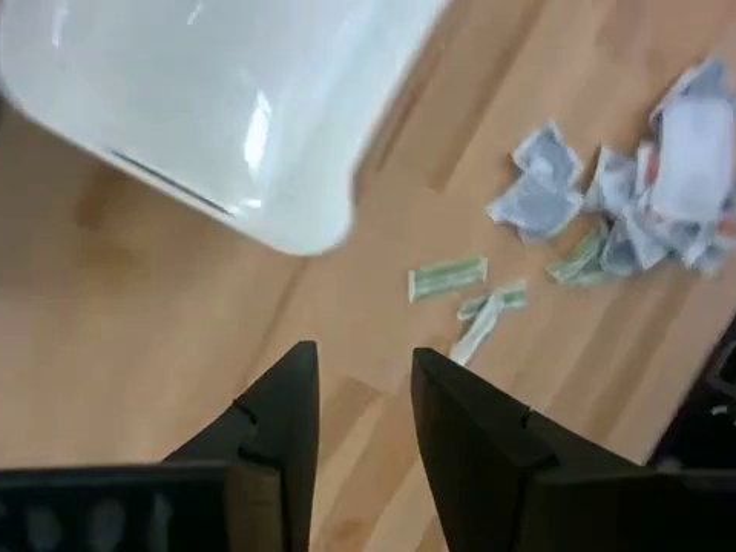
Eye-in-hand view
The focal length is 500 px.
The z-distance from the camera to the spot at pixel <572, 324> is 15.1 inches.
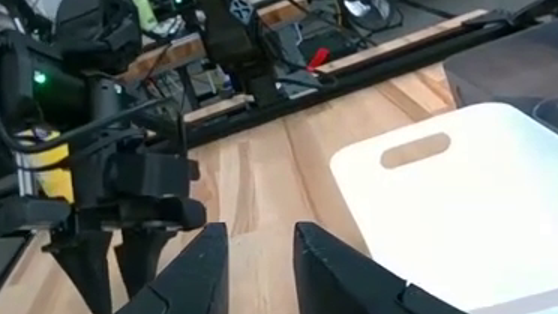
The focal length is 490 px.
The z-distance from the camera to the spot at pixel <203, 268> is 3.1 inches.
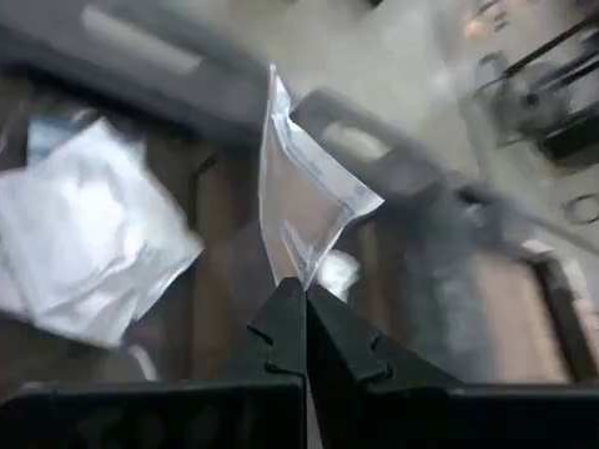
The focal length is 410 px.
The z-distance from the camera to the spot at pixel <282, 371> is 2.4 inches.
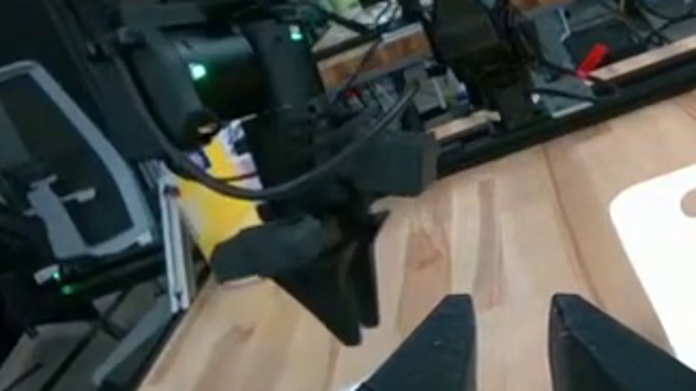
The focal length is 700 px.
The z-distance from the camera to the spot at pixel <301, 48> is 16.2 inches.
